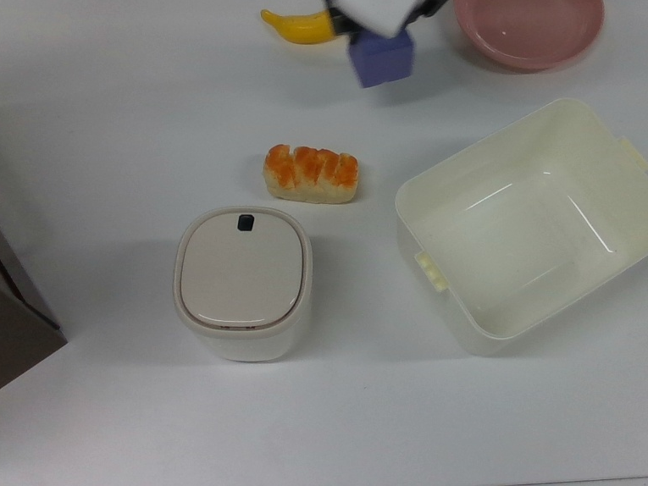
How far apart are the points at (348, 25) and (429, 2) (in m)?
0.096
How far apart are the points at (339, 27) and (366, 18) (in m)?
0.146
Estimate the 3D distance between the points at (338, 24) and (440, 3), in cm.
11.5
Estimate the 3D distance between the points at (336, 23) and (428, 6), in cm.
11.0
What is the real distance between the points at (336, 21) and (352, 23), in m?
0.039
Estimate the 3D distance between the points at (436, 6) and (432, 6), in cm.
0.5
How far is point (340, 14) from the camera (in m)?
0.778
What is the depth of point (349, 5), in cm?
66.9
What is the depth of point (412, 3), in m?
0.668
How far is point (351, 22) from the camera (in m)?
0.827
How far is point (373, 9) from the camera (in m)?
0.666
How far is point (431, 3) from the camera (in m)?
0.829
